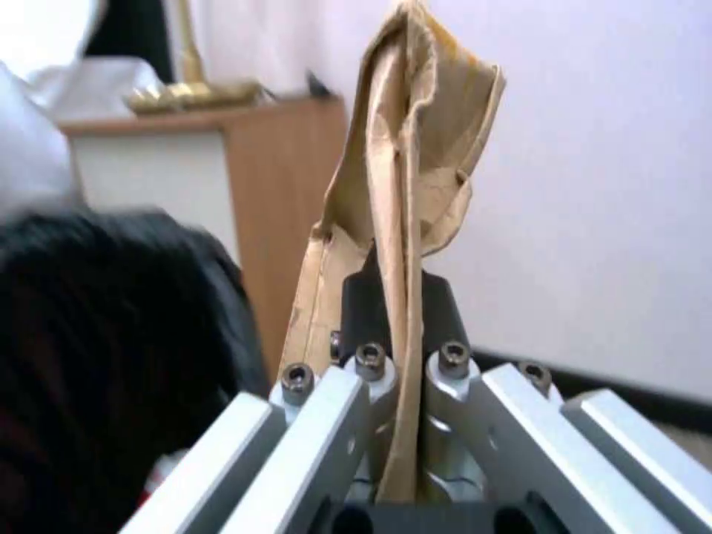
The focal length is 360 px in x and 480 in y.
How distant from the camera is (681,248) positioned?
54.9 cm

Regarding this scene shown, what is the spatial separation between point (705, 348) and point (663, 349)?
50 mm

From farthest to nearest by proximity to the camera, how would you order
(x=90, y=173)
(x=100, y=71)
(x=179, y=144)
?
(x=100, y=71) → (x=90, y=173) → (x=179, y=144)

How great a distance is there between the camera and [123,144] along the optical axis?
0.56 meters

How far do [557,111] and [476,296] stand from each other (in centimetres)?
28.3

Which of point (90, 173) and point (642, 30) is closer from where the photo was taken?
point (642, 30)

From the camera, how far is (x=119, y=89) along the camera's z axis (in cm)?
81.4

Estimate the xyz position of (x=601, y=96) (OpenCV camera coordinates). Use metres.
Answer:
(0.376, -0.198, 0.549)

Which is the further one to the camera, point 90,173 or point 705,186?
point 90,173

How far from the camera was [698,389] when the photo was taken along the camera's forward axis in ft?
1.92

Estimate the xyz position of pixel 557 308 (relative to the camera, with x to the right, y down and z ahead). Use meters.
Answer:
(0.366, 0.055, 0.653)

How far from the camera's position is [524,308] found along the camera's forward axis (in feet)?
2.23

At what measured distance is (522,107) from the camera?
60.1 cm

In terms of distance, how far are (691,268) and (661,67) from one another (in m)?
0.23

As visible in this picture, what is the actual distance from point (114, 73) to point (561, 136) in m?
0.93

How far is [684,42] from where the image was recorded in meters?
0.49

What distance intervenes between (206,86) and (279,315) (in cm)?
29.9

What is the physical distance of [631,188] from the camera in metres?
0.56

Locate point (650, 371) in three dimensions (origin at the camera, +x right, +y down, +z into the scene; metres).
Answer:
(0.501, 0.132, 0.609)

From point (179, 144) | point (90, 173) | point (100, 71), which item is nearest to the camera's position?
point (179, 144)

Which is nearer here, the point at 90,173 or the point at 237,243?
the point at 237,243

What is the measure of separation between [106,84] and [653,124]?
1032 mm

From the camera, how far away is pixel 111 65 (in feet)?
2.65
